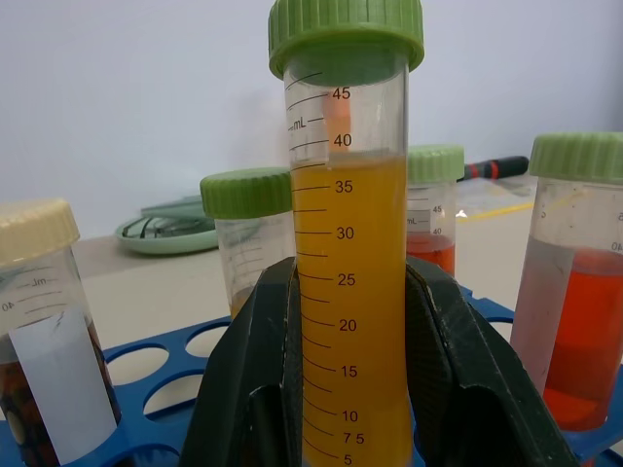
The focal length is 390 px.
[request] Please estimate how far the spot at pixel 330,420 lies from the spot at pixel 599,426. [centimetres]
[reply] 8.8 cm
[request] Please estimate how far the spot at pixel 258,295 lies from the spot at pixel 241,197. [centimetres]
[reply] 5.5 cm
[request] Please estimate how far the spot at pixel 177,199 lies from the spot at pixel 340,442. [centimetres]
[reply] 54.6 cm
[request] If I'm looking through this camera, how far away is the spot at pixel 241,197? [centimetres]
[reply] 12.4 cm
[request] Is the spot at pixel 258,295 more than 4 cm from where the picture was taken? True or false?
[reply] True
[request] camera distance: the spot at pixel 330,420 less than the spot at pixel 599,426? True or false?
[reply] True
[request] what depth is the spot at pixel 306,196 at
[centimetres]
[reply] 8.3 cm
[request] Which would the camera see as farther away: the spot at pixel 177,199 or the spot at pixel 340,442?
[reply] The spot at pixel 177,199
